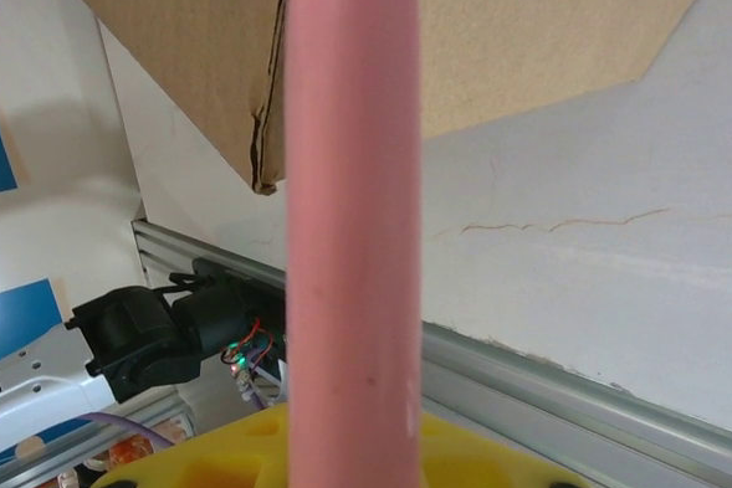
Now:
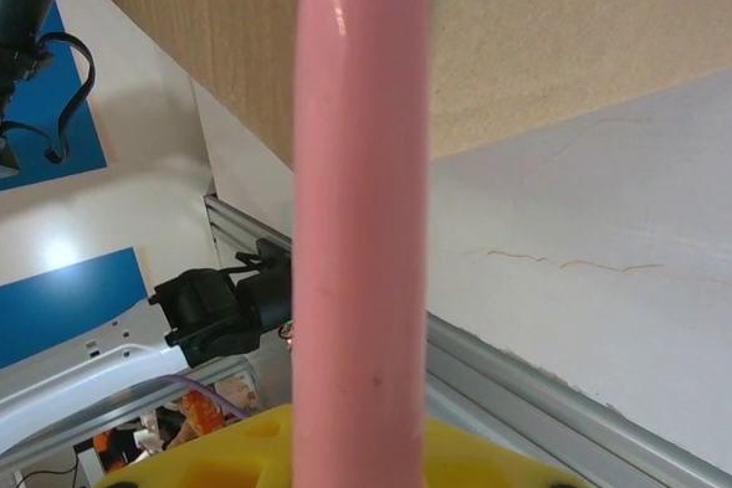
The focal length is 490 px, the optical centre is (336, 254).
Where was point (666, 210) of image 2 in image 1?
[672, 144]
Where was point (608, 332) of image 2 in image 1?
[608, 298]
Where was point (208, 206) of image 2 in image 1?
[136, 232]
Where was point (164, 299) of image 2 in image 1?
[85, 322]
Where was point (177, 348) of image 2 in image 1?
[101, 378]
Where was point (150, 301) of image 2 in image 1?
[68, 325]
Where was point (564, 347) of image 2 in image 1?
[557, 324]
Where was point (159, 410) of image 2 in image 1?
[80, 470]
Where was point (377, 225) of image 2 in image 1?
moved
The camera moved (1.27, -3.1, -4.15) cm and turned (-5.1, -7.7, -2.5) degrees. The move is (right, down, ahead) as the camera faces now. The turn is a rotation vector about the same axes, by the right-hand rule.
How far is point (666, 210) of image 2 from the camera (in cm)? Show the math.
Same point in image 1: (672, 144)
Lens distortion: small
Corrected for the turn = (672, 144) rotated by (5.1, 7.7, 2.5) degrees = (796, 100)
Parallax in x = 796 - 666 = 130 px
Pixels from centre = 796 - 336 = 460 px
Depth = (focal length · move right - pixels from centre · move ahead) / parallax = (490 · 1.27 - 460 · (-4.15)) / 130 = (622.3 - (-1909)) / 130 = 2531.3 / 130 = 19.5 cm
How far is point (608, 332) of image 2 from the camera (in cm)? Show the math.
Same point in image 1: (608, 298)
Lens distortion: small
Corrected for the turn = (608, 298) rotated by (5.1, 7.7, 2.5) degrees = (698, 271)
Parallax in x = 698 - 608 = 90 px
Pixels from centre = 698 - 336 = 362 px
Depth = (focal length · move right - pixels from centre · move ahead) / parallax = (490 · 1.27 - 362 · (-4.15)) / 90 = (622.3 - (-1502.3)) / 90 = 2124.6 / 90 = 23.6 cm
